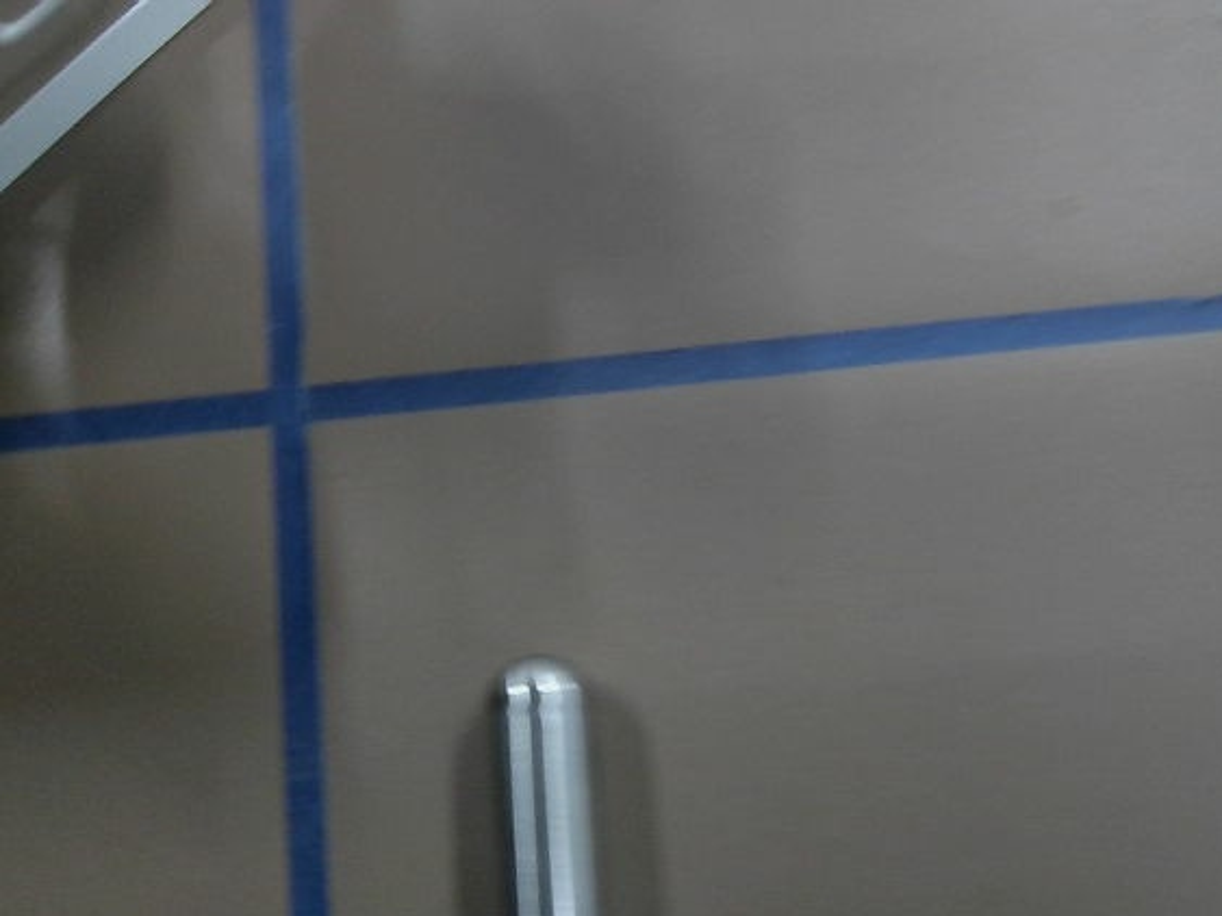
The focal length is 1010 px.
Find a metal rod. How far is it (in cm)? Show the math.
Pixel: (543, 695)
Edges: (512, 853), (590, 848)
Apparent size = sqrt((590 - 512)^2 + (853 - 848)^2) = 78 px
Actual size ≈ 1.7 cm
Depth = focal length * actual size / apparent size = 1010 * 1.7 / 78 = 22.0 cm
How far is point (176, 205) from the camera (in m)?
0.267
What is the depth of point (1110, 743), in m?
0.238
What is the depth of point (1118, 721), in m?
0.239
